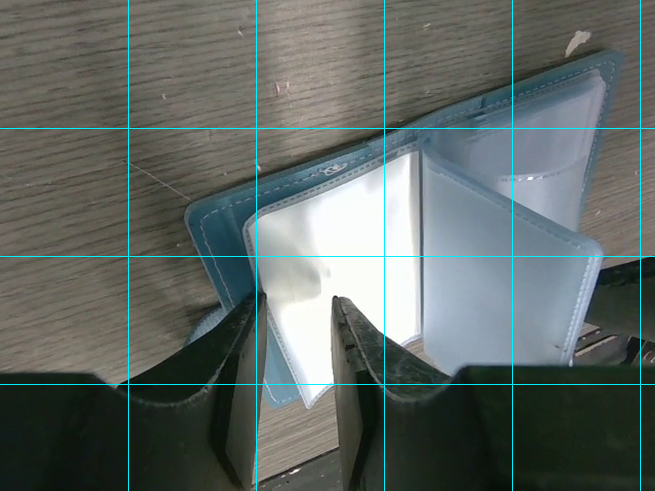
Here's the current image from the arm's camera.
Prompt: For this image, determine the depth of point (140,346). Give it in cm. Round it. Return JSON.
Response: {"estimate_cm": 14}

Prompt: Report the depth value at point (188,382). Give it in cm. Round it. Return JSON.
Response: {"estimate_cm": 7}

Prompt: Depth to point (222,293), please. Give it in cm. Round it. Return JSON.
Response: {"estimate_cm": 14}

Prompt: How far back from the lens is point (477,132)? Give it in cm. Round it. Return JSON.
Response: {"estimate_cm": 14}

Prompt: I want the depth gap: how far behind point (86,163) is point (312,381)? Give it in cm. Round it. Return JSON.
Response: {"estimate_cm": 7}

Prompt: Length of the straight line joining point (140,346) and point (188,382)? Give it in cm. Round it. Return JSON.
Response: {"estimate_cm": 8}

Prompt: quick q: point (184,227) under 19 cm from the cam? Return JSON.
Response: {"estimate": true}

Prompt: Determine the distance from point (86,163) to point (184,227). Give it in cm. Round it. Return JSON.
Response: {"estimate_cm": 3}

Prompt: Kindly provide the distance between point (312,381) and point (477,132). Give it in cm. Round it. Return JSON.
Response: {"estimate_cm": 11}

